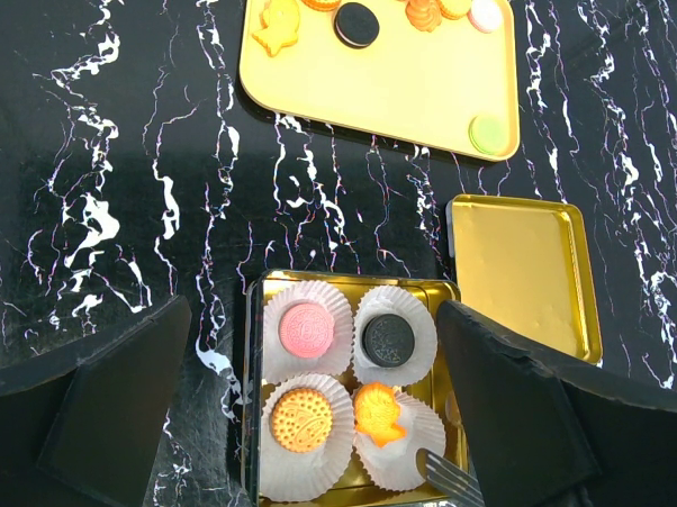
The yellow tray near 415,87 sits 37.8cm from the gripper's fingertips.
The off-center distance of the pink cookie near 306,323 from the gripper centerline is 0.9cm left.
The distance separating the orange cookie near 303,413 from the fingertips is 21.7cm.
